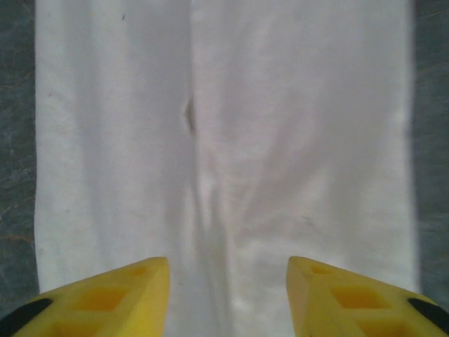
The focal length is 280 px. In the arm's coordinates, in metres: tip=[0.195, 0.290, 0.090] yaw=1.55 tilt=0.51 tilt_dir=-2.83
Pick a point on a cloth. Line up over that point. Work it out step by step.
Cloth: at (280, 127)
Going straight down, the gripper lands at: (249, 227)
Offset right in the image ≈ 0.019 m
Offset up in the image ≈ 0.060 m
Image right, in the arm's axes = (cos(yaw), sin(yaw)) = (cos(1.55), sin(1.55)) = (0.021, 1.000)
Image up, in the arm's axes = (-sin(yaw), cos(yaw)) = (-1.000, 0.021)
Move = offset right · image right + offset up · image up = 0.019 · (0.021, 1.000) + 0.060 · (-1.000, 0.021) = (-0.060, 0.020) m
Target = tip + move = (0.195, 0.290) + (-0.060, 0.020) = (0.135, 0.310) m
Length of the move = √((-0.060)² + 0.020²) = 0.063 m
Lined up already (within 0.02 m)? 0.063 ≥ 0.02, so no
